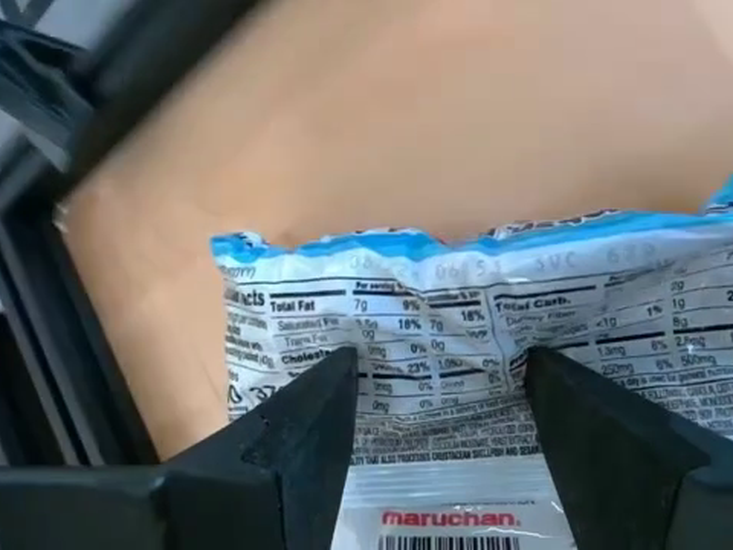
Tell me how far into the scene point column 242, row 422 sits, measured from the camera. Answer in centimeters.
Looks like 7.1 centimeters.

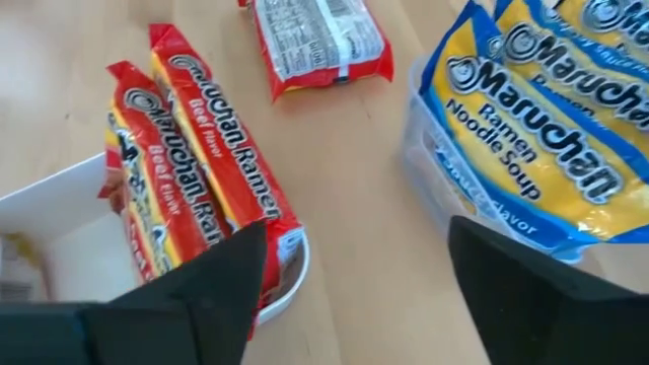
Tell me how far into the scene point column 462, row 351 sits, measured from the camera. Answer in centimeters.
Looks like 20.1 centimeters.

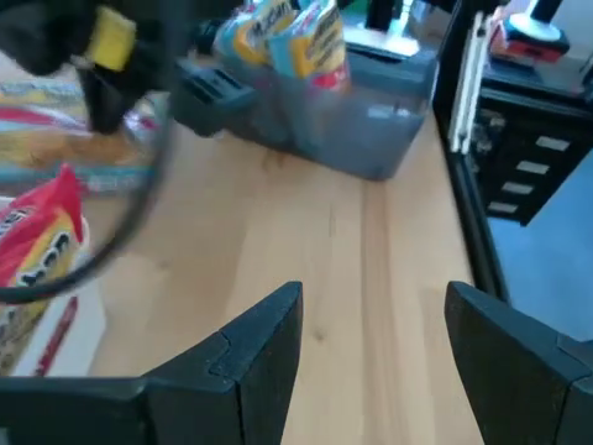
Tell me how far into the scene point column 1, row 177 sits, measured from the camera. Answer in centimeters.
Looks like 31.9 centimeters.

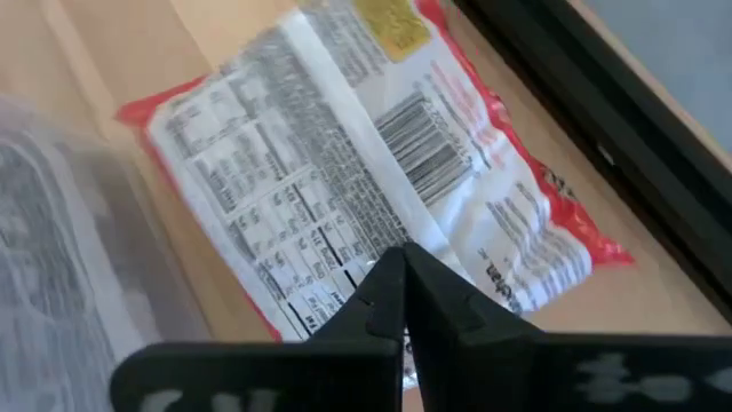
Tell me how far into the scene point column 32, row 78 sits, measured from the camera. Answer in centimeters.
Looks like 17.1 centimeters.

